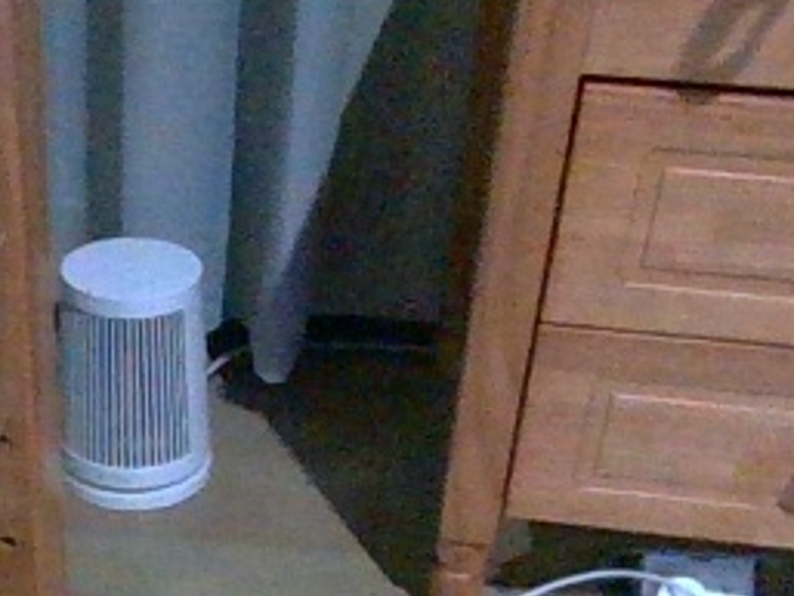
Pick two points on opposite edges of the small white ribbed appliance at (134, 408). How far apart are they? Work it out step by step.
Physical size ≈ 21.6 cm
Edge pixels: (130, 238), (137, 507)
Size in the image = √((137 - 130)² + (507 - 238)²) = 269 px
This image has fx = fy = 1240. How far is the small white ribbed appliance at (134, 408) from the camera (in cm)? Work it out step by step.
Distance from the camera = focal length × physical size / size in the image = 1240 × 21.6 / 269 = 99.6 cm
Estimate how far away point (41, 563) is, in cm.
76.7
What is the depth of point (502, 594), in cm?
92.6
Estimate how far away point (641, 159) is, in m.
0.683
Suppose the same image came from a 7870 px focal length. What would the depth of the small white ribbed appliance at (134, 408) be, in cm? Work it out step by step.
Distance from the camera = focal length × physical size / size in the image = 7870 × 21.6 / 269 = 631.9 cm
